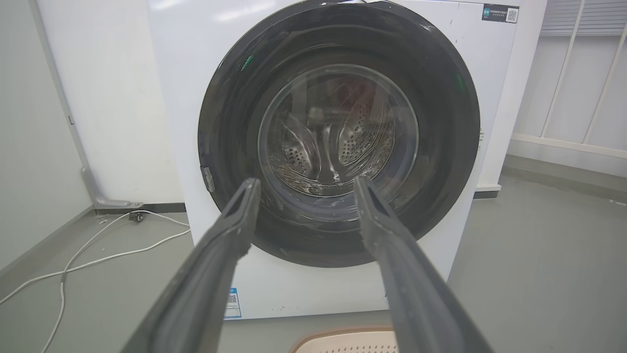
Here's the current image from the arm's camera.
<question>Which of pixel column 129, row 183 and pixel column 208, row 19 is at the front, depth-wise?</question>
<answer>pixel column 208, row 19</answer>
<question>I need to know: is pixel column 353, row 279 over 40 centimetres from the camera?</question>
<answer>yes</answer>
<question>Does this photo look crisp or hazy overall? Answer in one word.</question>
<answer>Hazy</answer>
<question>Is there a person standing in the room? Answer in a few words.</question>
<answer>No, nobody is visible.</answer>
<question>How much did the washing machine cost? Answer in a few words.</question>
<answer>Can't tell from the photo.</answer>
